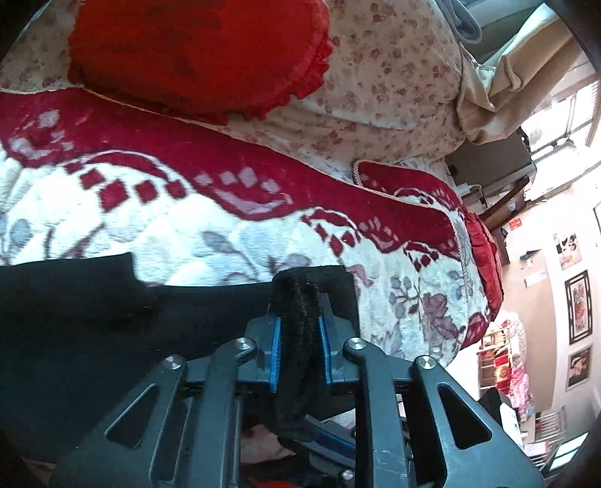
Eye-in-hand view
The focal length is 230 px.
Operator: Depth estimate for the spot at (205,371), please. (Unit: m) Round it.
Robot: approximately 0.07 m
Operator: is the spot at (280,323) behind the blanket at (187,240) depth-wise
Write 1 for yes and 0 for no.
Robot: 0
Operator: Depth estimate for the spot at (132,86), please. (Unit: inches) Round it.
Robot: approximately 7 in
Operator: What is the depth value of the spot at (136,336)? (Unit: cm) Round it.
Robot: approximately 11 cm
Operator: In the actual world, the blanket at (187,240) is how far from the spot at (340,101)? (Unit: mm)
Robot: approximately 428 mm
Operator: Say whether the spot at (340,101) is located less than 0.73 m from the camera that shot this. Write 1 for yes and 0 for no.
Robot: 1
